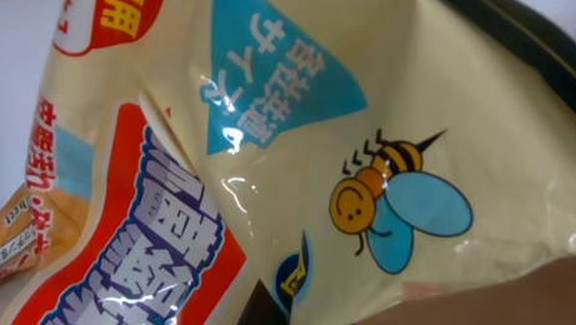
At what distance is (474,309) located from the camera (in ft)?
1.811

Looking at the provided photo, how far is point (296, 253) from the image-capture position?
7.8cm

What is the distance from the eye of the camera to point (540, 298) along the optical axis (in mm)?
570

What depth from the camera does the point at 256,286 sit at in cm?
8.2

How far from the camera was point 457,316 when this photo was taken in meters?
0.542

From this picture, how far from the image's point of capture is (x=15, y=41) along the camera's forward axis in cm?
31.7

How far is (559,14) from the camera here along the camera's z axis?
570mm

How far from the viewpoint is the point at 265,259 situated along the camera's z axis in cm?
8.0

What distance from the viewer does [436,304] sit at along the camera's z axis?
21.71 inches
